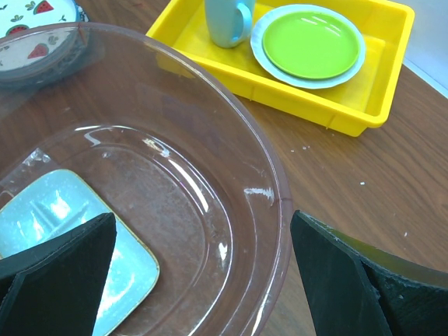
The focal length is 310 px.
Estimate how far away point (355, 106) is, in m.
0.483
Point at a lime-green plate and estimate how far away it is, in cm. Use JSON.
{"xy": [310, 44], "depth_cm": 49.0}
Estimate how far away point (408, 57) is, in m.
0.535
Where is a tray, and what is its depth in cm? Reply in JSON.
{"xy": [334, 109], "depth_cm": 41.1}
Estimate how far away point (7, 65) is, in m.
0.356
